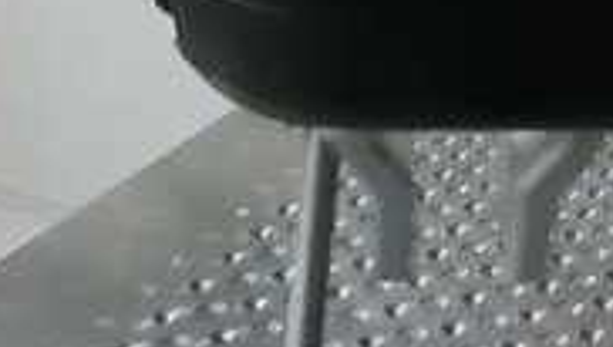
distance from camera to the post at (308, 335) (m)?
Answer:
0.223 metres
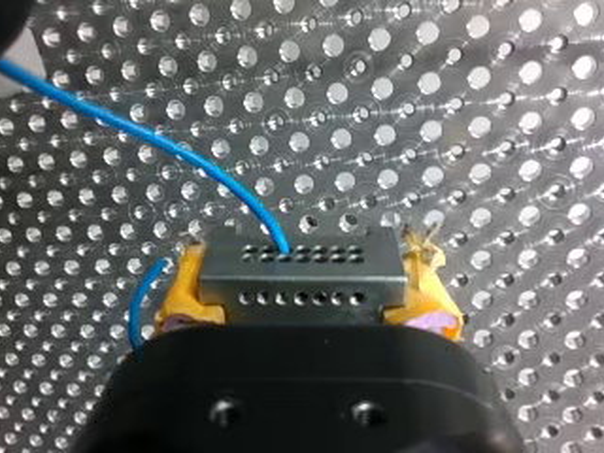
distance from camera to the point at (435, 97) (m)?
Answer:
0.243 metres
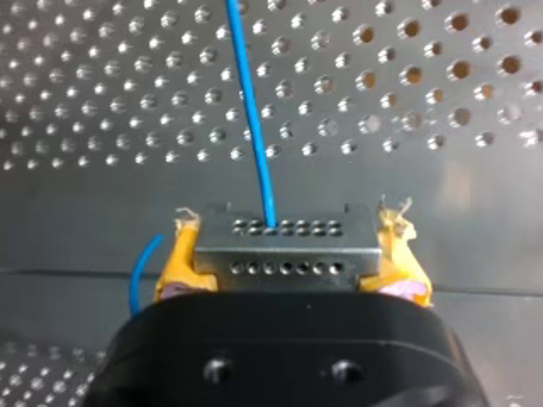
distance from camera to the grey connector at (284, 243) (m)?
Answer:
0.119 metres
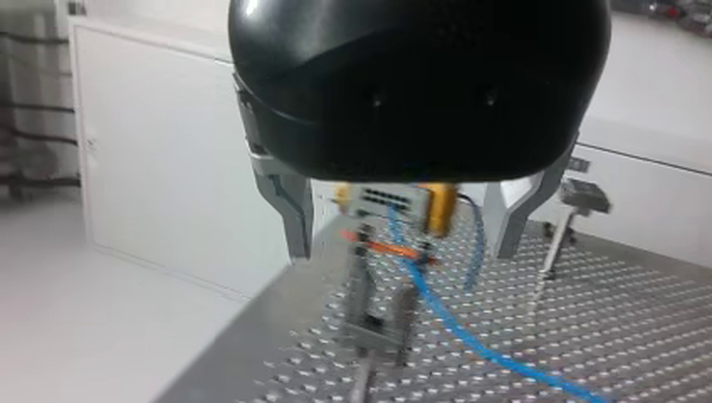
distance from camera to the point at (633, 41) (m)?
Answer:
1.169 metres
